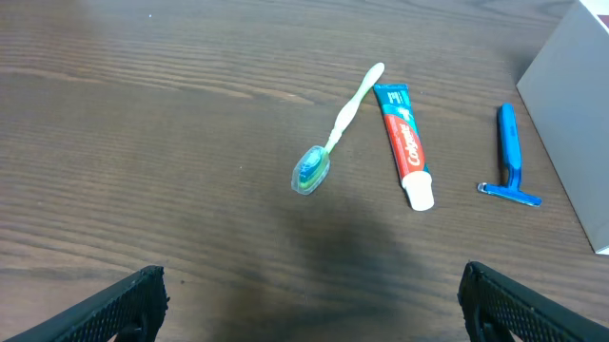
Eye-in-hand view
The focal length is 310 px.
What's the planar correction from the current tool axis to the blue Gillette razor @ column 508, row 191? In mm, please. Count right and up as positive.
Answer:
(155, -45)
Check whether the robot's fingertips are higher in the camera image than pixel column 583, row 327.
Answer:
yes
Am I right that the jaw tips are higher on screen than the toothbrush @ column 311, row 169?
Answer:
no
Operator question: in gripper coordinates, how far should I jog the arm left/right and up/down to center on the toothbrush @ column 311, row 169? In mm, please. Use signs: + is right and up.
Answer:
(4, -29)
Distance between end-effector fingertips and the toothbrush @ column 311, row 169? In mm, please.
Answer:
143
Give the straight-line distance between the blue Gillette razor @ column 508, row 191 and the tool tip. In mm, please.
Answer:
210
